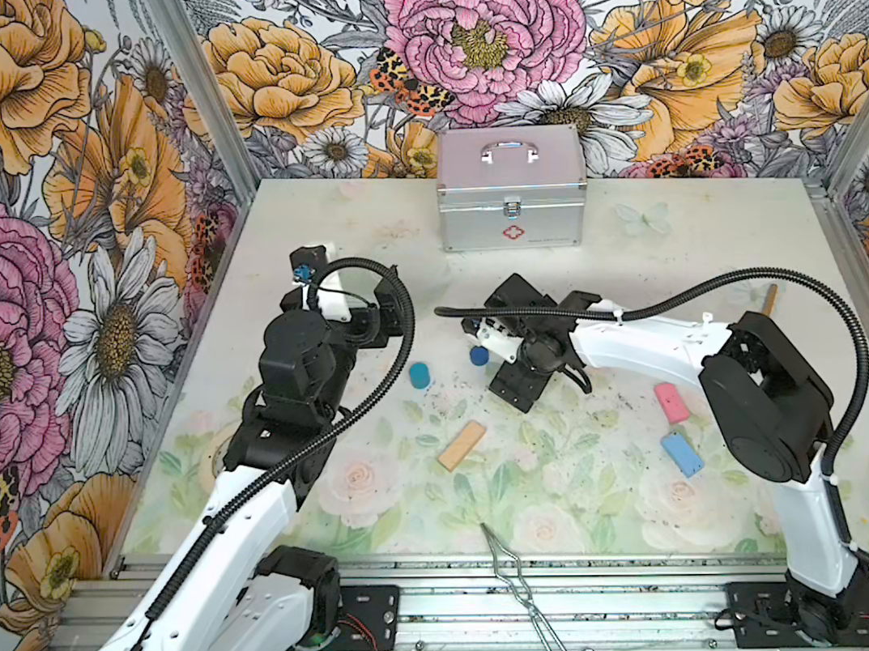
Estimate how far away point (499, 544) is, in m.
0.793
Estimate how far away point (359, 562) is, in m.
0.815
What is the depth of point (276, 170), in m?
1.245
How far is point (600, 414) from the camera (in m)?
0.930
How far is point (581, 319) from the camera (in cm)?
68.8
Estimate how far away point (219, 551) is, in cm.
48.4
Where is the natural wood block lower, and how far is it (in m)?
(457, 449), 0.876 m
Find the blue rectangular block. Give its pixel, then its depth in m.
(691, 467), 0.856 m
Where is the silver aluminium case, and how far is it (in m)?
(507, 190), 1.035 m
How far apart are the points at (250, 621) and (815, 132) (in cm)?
117.7
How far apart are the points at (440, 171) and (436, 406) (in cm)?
38.0
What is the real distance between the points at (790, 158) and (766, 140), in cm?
7.5
